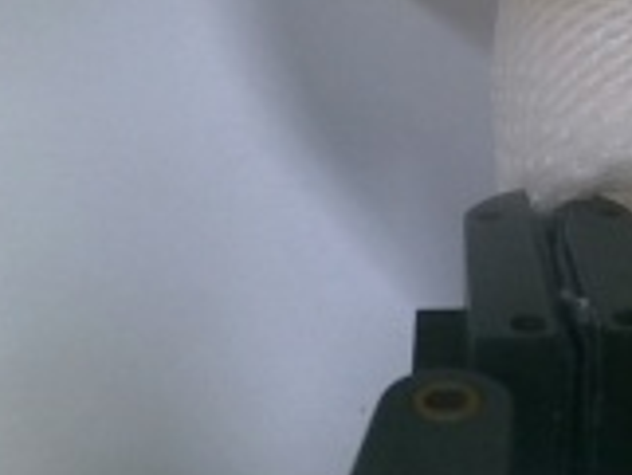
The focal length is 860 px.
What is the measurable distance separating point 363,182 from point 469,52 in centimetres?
3.7

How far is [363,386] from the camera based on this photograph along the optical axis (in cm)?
13.8

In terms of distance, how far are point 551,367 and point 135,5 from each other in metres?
0.150

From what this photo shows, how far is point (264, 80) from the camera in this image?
17.8 cm

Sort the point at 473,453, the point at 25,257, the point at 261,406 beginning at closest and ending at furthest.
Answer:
the point at 473,453, the point at 261,406, the point at 25,257

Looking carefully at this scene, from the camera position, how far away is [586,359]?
77 mm

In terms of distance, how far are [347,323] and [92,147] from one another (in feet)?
0.220

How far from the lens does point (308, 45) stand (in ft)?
0.592

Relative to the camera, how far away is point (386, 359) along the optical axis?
140 mm

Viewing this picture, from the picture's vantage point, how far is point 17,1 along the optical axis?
20.6 cm

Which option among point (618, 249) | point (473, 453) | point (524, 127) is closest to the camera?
point (473, 453)

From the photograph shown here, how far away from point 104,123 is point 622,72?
0.114m

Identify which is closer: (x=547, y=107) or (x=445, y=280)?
(x=547, y=107)

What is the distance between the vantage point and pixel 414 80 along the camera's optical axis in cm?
16.9

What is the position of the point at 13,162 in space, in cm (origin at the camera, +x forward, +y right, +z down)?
(18.0, -5.8, -1.5)

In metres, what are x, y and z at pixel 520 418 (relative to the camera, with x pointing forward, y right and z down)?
(0.076, 0.019, 0.016)

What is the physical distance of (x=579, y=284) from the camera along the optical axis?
0.270 feet

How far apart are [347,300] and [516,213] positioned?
5.4 centimetres

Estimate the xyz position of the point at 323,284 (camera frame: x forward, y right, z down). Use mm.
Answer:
(150, 2, 8)

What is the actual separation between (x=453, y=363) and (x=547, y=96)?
0.041 meters

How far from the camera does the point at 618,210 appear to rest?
9.3cm

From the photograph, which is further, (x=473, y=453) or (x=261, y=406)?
(x=261, y=406)
